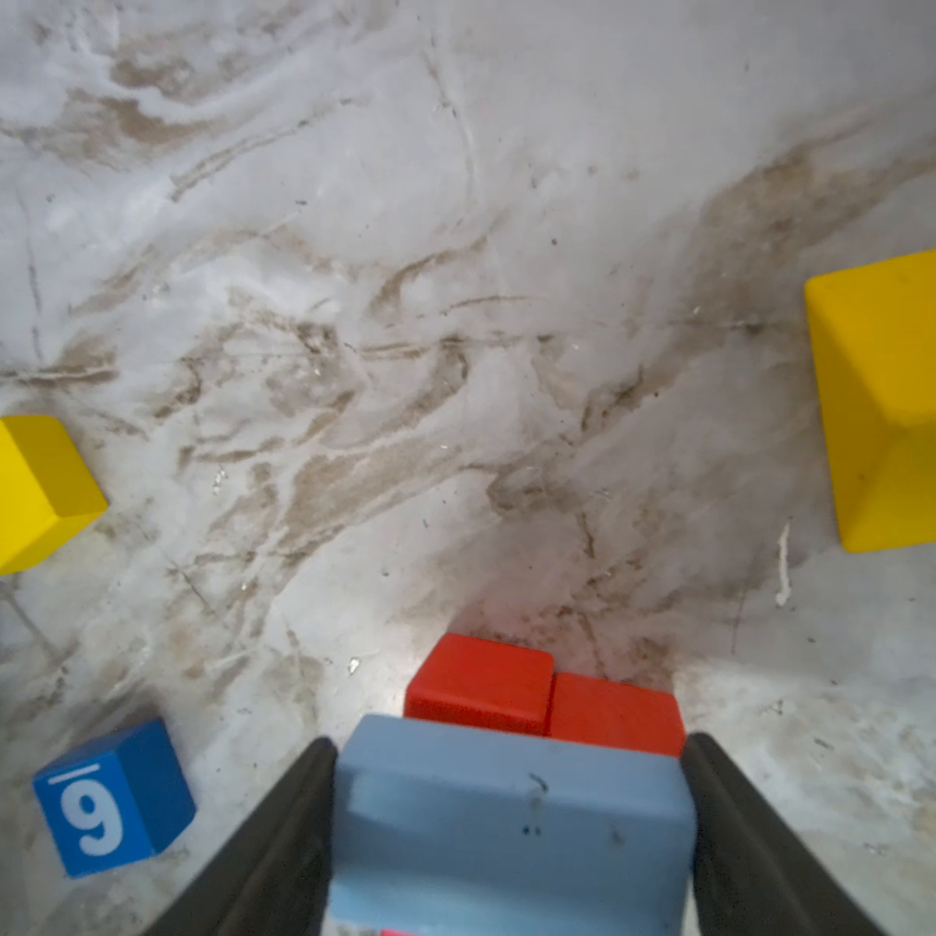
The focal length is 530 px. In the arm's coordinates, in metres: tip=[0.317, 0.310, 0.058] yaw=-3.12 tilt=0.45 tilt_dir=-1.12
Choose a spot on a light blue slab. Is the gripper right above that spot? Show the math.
Light blue slab: at (512, 810)
Where the gripper would land: (507, 764)
Offset right in the image ≈ 0.004 m
Offset up in the image ≈ 0.002 m
Image right, in the arm's axes = (cos(yaw), sin(yaw)) = (cos(-3.12), sin(-3.12)) = (-1.000, -0.022)
Image up, in the arm's axes = (-sin(yaw), cos(yaw)) = (0.022, -1.000)
Move = offset right × image right + offset up × image up = 0.004 × (-1.000, -0.022) + 0.002 × (0.022, -1.000) = (-0.004, -0.002) m
New position = tip + move = (0.317, 0.310) + (-0.004, -0.002) = (0.313, 0.308) m
Distance to move = √((-0.004)² + (-0.002)²) = 0.004 m
Lined up (within 0.02 m)? 0.004 < 0.02, so yes
